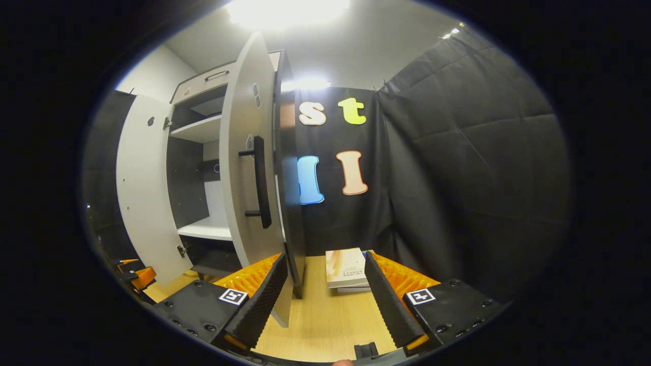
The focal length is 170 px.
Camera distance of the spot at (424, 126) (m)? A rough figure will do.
That's 0.68 metres.
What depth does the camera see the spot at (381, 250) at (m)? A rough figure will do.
1.02 metres.
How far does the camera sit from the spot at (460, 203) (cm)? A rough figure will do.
Somewhere near 53 centimetres.
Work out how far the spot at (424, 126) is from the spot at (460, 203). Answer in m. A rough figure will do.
It's about 0.47 metres.
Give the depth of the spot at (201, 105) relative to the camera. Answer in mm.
Roughly 527 millimetres.
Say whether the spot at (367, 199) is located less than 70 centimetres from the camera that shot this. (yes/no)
no
